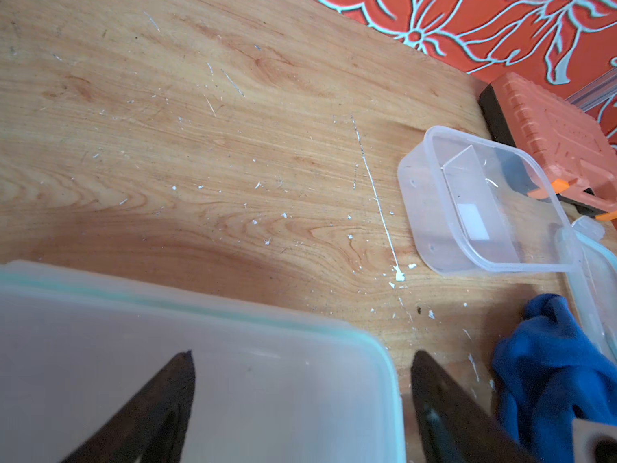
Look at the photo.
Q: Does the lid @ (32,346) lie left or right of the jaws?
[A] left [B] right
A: [A]
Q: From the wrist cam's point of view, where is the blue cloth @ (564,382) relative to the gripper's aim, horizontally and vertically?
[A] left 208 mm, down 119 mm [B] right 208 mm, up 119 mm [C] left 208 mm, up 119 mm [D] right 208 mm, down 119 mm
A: [D]
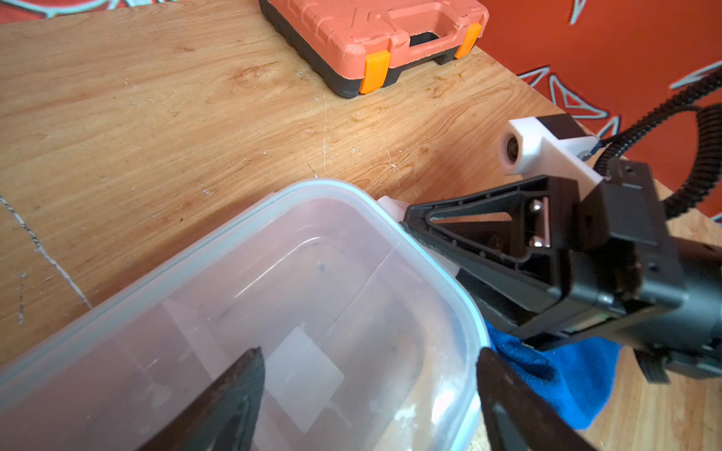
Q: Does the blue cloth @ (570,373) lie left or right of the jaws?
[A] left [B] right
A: [B]
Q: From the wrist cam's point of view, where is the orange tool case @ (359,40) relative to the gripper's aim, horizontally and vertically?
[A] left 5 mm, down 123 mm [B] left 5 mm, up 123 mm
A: [B]
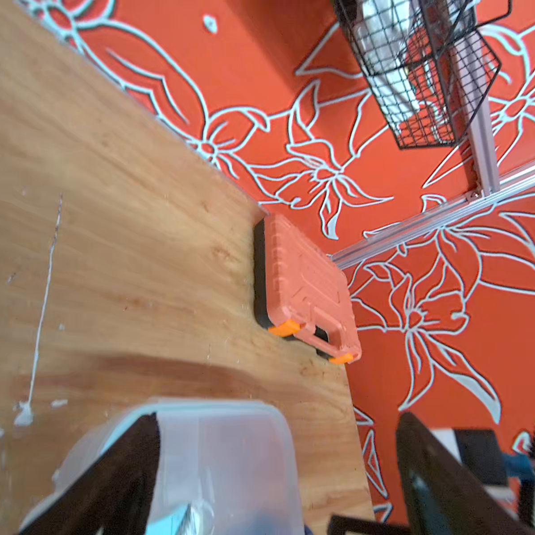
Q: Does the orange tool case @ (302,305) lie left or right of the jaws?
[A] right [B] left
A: [A]
